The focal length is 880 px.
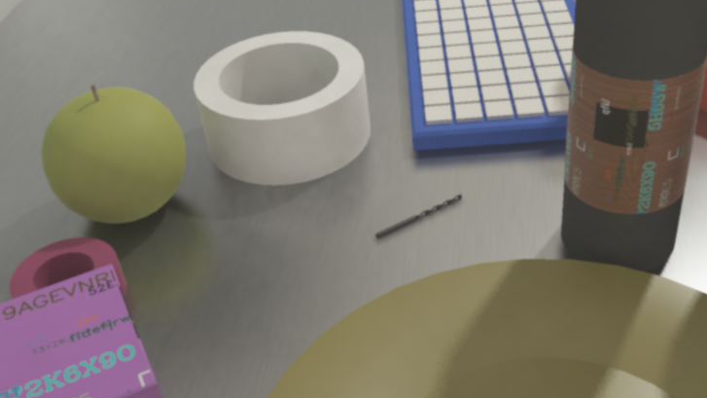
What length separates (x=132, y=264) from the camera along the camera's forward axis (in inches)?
19.57

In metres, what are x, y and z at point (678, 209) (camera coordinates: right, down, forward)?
(0.163, 0.005, 0.440)

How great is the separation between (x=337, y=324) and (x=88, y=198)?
0.164 meters

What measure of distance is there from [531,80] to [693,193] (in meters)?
0.132

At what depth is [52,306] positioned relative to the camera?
1.278 feet

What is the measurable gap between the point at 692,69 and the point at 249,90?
0.995 ft

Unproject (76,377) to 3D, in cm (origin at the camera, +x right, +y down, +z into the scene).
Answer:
(-11.1, 7.1, 35.5)

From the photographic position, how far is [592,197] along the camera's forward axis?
43.2 centimetres

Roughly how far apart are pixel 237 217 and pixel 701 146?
28.2cm

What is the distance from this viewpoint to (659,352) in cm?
39.9

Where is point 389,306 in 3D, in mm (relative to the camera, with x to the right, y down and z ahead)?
(18, 52, 431)

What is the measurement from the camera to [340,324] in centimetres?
42.3

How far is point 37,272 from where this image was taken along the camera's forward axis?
47.2 centimetres

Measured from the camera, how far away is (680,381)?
388mm

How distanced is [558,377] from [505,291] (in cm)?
5.2

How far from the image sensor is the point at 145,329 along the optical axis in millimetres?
456

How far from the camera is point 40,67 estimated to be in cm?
69.2
